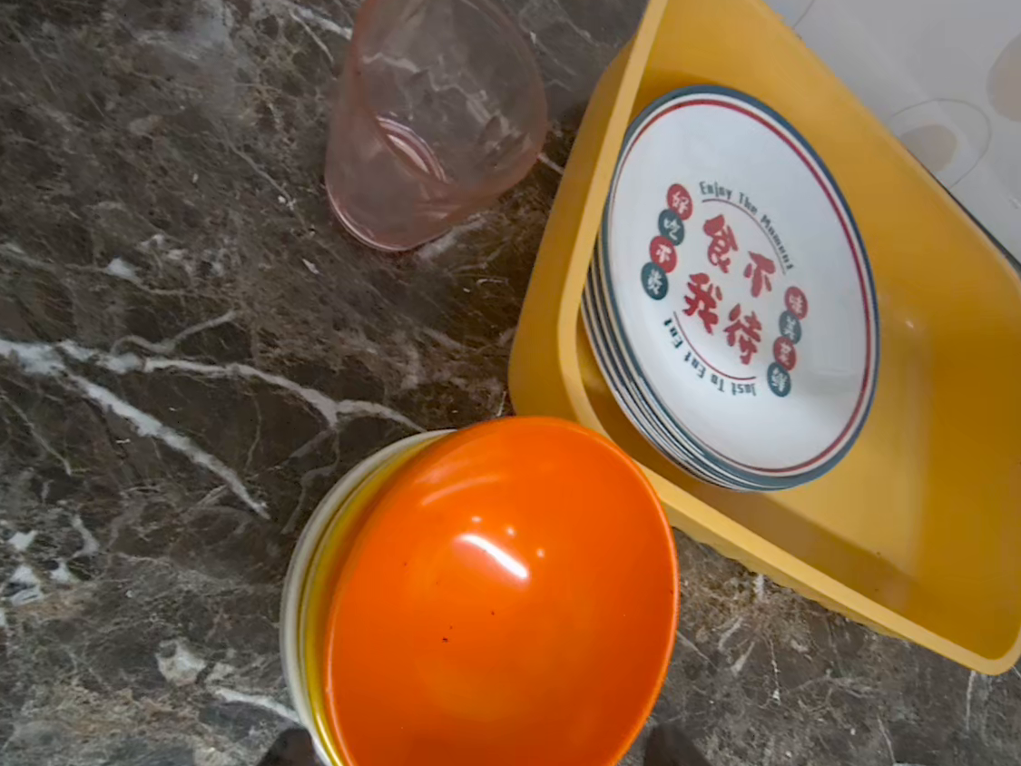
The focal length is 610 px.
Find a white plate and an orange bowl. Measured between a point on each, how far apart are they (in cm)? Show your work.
White plate: pixel (743, 310), depth ≈ 33.5 cm
Orange bowl: pixel (501, 620), depth ≈ 21.7 cm
Difference in the image plane ≈ 18.4 cm
Depth difference = 33.5 − 21.7 = 11.8 cm
Straight-line distance = √(difference in the image plane² + depth difference²) = √(18.4² + 11.8²) = 21.9 cm
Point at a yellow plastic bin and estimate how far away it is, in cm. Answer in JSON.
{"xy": [907, 537], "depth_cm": 41.4}
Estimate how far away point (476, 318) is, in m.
0.29
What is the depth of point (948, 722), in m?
0.43
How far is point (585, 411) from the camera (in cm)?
22.2
